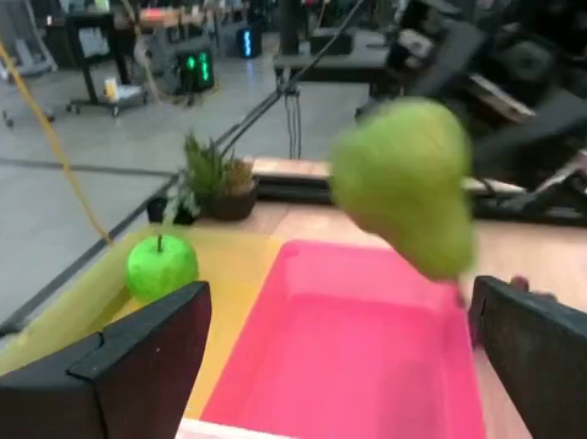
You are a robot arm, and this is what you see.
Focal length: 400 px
* **lateral correction for the pear at (409, 185):** right
* **Cam-frame fingertip up/down to face the pear at (409, 185):** up
